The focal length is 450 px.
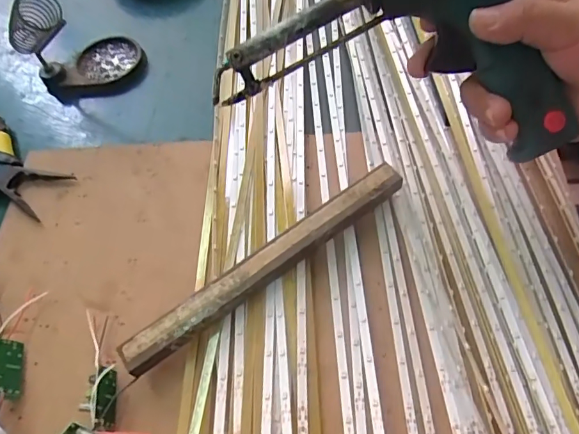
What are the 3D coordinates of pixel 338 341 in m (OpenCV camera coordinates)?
(0.032, 0.080, 0.293)

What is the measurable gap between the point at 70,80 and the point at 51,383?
269mm

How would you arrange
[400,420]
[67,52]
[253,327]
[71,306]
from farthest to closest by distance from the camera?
[67,52], [71,306], [253,327], [400,420]

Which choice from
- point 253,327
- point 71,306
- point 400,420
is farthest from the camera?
point 71,306

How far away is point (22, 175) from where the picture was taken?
381mm

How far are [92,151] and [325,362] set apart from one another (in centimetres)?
26.4

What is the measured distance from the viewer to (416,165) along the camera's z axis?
1.127ft

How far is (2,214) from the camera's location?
371 millimetres

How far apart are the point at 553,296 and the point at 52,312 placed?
0.335 metres

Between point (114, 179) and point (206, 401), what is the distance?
0.200m

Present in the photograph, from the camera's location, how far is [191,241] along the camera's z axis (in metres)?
0.340

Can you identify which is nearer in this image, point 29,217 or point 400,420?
point 400,420

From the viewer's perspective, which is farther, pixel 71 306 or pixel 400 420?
pixel 71 306

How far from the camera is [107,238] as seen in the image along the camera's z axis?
0.354m

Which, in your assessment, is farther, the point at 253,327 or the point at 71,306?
the point at 71,306

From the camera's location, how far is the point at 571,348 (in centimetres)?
26.2

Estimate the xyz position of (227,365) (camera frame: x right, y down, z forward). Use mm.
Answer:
(-38, 92, 286)

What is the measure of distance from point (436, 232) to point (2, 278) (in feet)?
1.036

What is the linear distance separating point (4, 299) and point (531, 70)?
1.231ft

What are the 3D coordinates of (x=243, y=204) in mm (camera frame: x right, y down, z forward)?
(-34, -9, 346)

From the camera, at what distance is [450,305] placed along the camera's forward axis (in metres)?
0.287

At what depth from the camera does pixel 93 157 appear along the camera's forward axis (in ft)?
1.292

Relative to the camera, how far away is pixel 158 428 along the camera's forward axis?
28.2cm
